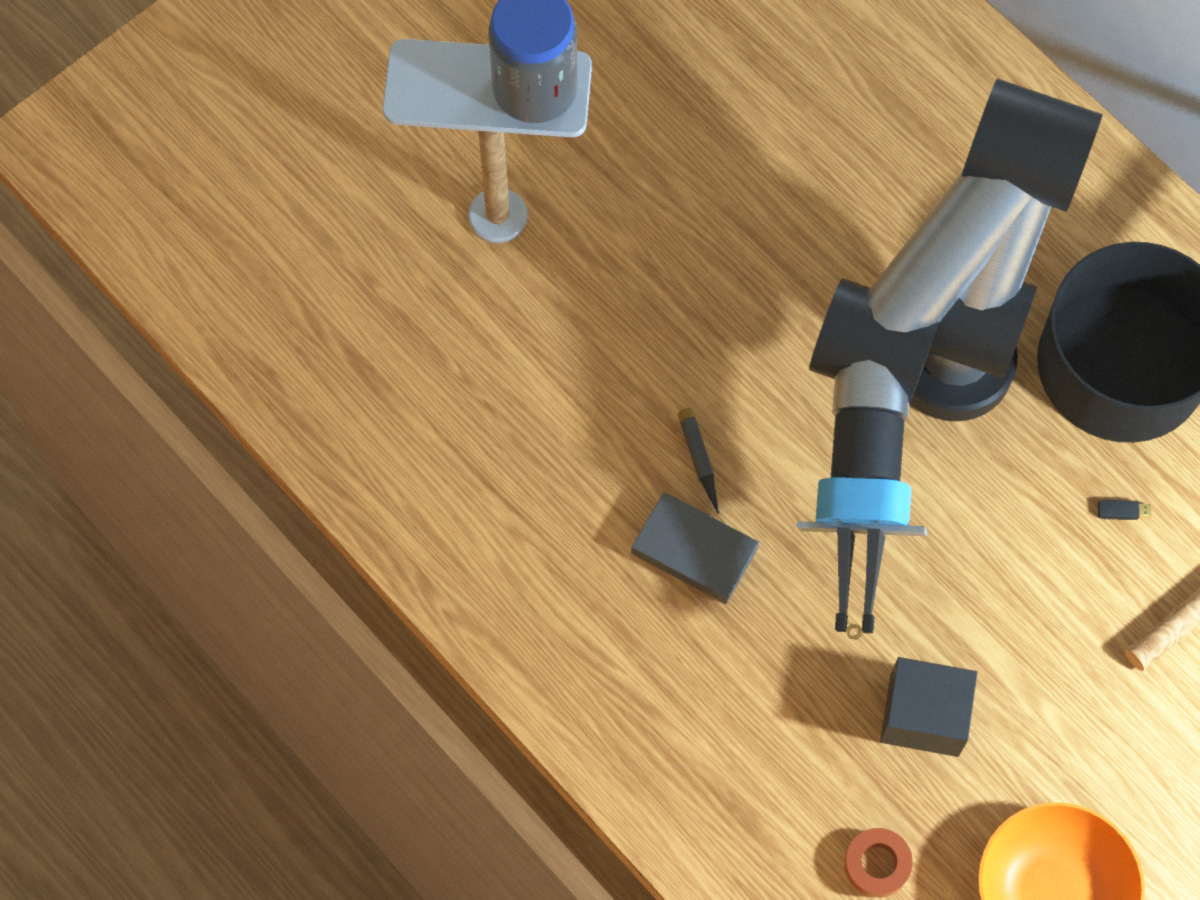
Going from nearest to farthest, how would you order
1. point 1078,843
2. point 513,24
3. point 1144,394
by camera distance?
point 513,24
point 1078,843
point 1144,394

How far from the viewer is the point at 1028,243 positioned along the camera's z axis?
219.9 centimetres

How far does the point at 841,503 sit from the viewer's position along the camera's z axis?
7.260 feet

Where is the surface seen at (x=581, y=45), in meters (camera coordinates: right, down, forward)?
(-0.019, -0.411, 2.518)

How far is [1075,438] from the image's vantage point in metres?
2.37

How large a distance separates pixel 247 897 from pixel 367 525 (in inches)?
36.13

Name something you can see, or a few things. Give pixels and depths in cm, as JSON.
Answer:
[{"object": "marker", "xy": [698, 453], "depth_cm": 234.8}]

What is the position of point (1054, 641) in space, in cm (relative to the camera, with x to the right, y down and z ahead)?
(42.2, 17.8, 230.1)

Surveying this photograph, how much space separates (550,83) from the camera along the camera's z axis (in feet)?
6.95

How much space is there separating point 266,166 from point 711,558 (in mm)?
603

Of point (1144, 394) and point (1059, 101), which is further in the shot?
point (1144, 394)

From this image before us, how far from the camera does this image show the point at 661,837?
7.334 feet

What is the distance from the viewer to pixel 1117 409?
2.29m

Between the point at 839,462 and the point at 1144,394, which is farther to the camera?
the point at 1144,394

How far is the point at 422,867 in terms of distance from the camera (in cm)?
277.6

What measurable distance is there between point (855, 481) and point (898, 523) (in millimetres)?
53

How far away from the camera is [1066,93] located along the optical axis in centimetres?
250.1

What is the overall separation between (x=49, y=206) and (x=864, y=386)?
0.83 metres
